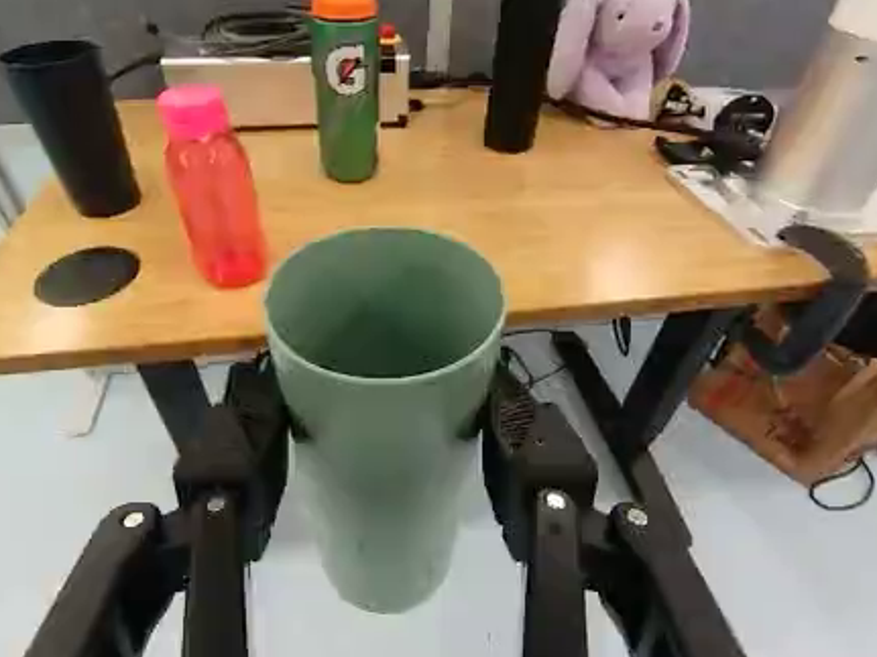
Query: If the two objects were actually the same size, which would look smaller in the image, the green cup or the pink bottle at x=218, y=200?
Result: The pink bottle.
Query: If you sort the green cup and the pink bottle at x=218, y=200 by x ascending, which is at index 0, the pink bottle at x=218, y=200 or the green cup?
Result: The pink bottle.
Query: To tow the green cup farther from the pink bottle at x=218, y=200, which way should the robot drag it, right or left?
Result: Right.
